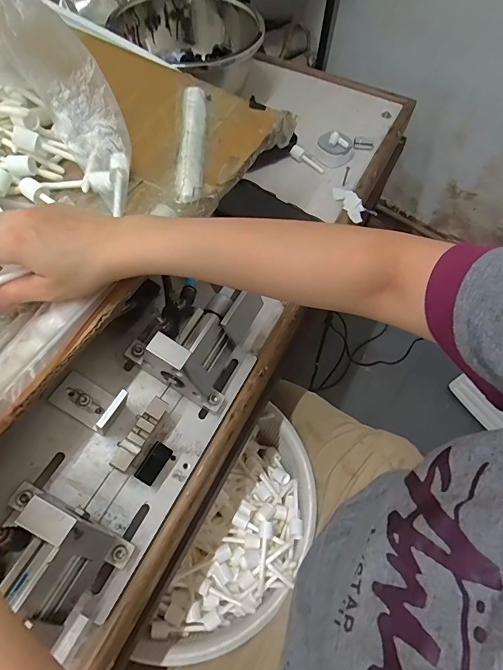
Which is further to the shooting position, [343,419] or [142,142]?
[343,419]

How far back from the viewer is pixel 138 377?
15.86 inches

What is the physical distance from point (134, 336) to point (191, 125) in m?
0.233

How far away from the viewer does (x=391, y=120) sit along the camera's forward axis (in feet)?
2.446

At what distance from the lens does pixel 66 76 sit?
1.224 feet

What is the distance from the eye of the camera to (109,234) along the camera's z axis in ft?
0.956

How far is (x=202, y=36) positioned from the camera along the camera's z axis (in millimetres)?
746

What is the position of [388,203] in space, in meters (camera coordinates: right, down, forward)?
(0.551, -0.530, 1.590)

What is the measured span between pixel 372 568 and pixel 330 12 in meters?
1.561

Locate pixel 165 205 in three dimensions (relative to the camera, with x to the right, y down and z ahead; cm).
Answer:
(-8.2, -12.3, 37.4)

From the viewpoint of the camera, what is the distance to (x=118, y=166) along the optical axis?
0.388 meters

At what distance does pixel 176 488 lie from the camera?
1.243ft

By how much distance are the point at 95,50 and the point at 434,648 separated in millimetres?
683

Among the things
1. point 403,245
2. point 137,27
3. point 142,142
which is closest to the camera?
point 403,245

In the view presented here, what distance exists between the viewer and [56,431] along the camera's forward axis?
1.189 feet

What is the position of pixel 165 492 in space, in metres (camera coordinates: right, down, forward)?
(-0.082, 0.150, 0.375)

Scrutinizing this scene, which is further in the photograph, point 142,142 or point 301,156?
point 301,156

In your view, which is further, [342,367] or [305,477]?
[342,367]

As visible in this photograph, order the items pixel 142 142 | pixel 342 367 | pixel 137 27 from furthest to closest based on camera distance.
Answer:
pixel 342 367
pixel 137 27
pixel 142 142

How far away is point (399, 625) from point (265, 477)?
366 mm

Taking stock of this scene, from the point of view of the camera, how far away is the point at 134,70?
489 mm

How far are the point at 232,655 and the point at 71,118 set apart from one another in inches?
23.90

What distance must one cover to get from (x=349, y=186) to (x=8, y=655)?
0.648m
